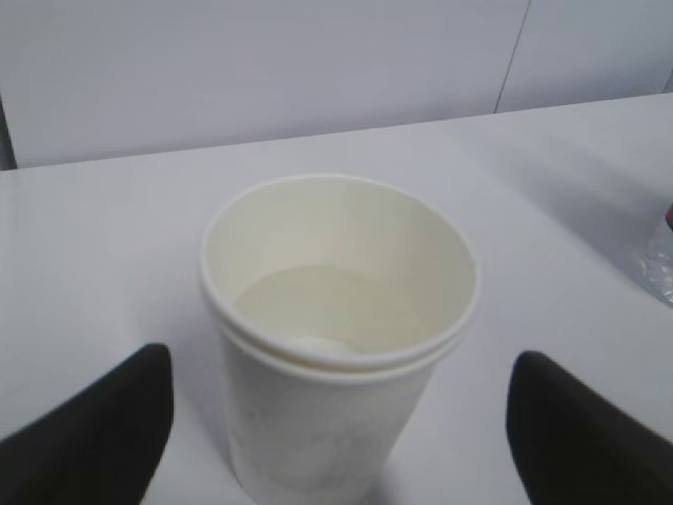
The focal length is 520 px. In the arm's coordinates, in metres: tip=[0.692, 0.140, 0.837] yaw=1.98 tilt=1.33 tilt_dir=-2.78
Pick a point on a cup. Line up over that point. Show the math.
Cup: pixel (340, 283)
Going straight down, the gripper lands: below the picture
Offset right in the picture ≈ 0.002 m
Offset up in the picture ≈ 0.053 m
Picture right, in the arm's axes = (cos(yaw), sin(yaw)) = (cos(1.98), sin(1.98)) = (-0.398, 0.917)
Picture up, in the arm's axes = (-sin(yaw), cos(yaw)) = (-0.917, -0.398)
Move = offset right × picture right + offset up × picture up = 0.002 × (-0.398, 0.917) + 0.053 × (-0.917, -0.398) = (-0.049, -0.019) m
Target = tip + move = (0.692, 0.140) + (-0.049, -0.019) = (0.643, 0.121) m
Distance to move = √((-0.049)² + (-0.019)²) = 0.053 m
Lined up before the move (within 0.02 m)? 0.053 ≥ 0.02, so no
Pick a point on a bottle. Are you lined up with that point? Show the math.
Bottle: pixel (657, 262)
Going straight down, the gripper lands: below the picture
Offset right in the picture ≈ 0.186 m
Offset up in the picture ≈ 0.148 m
Picture right, in the arm's axes = (cos(yaw), sin(yaw)) = (cos(1.98), sin(1.98)) = (-0.398, 0.917)
Picture up, in the arm's axes = (-sin(yaw), cos(yaw)) = (-0.917, -0.398)
Move = offset right × picture right + offset up × picture up = 0.186 × (-0.398, 0.917) + 0.148 × (-0.917, -0.398) = (-0.210, 0.112) m
Target = tip + move = (0.692, 0.140) + (-0.210, 0.112) = (0.482, 0.252) m
Distance to move = √((-0.210)² + 0.112²) = 0.238 m
Lined up (within 0.02 m)? 0.238 ≥ 0.02, so no
